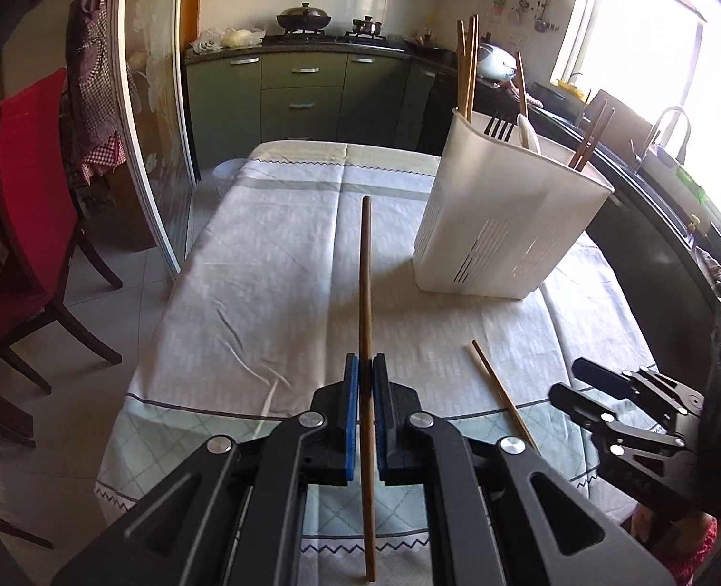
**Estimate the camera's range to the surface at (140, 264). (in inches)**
42.9in

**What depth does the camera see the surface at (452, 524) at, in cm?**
4.3cm

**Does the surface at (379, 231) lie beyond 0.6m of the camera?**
no

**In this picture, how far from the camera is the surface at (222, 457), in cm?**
6.0cm

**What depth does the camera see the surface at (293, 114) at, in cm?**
141.9cm

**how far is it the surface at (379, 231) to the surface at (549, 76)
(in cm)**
170.5cm

